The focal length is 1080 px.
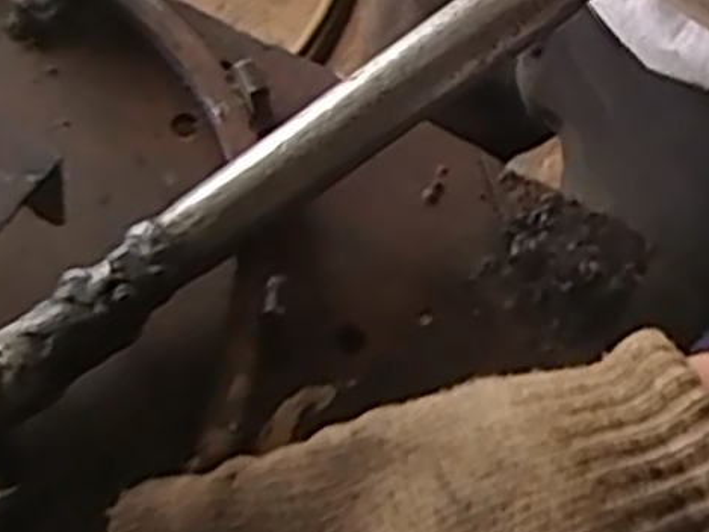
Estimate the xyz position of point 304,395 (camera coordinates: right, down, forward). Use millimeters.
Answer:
(-13, 34, 286)

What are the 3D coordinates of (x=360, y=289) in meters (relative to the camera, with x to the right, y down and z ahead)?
(0.002, 0.006, 0.295)

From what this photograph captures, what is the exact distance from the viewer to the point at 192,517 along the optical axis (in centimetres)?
23.1

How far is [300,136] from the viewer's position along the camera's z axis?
0.911 ft

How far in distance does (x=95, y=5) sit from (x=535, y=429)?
0.19 m

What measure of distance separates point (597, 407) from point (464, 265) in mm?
92

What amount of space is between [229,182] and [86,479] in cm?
8.1

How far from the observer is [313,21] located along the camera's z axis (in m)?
1.31

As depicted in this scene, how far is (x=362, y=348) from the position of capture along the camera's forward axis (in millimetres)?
291

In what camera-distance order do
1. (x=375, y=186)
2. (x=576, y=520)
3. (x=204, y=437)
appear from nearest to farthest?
(x=576, y=520)
(x=204, y=437)
(x=375, y=186)

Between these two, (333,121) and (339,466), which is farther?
(333,121)

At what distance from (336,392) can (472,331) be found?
40 millimetres

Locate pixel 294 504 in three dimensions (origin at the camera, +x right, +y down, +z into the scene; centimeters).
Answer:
(-1.2, 4.9, 22.3)

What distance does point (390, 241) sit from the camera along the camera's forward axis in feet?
0.98

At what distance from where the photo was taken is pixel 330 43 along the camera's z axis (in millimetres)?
1300

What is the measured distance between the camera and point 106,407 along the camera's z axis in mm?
270

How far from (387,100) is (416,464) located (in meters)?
0.10

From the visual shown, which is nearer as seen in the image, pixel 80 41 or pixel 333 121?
pixel 333 121

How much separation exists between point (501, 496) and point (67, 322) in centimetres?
11.6

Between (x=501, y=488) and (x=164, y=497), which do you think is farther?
(x=164, y=497)

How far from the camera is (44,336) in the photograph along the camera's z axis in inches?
10.27

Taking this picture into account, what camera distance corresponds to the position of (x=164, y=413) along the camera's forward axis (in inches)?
10.74

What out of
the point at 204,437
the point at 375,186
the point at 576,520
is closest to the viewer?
the point at 576,520
